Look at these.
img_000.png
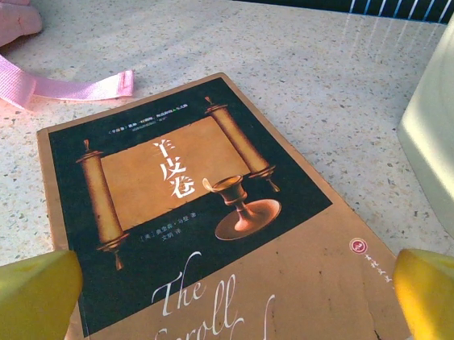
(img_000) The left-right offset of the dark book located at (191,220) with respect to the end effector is 24 millimetres to the left.
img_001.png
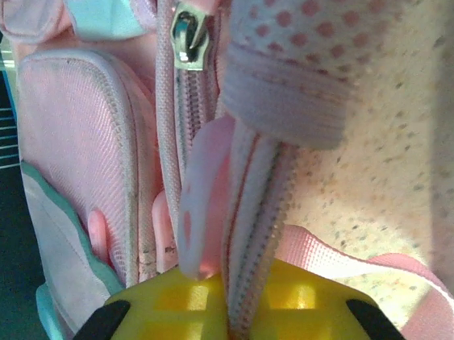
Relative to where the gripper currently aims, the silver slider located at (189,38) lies 14 millimetres to the left and 60 millimetres up.
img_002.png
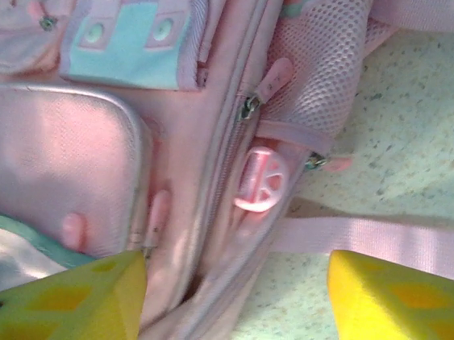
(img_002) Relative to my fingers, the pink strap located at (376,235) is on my right.
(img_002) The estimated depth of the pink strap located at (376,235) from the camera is 191 millimetres.
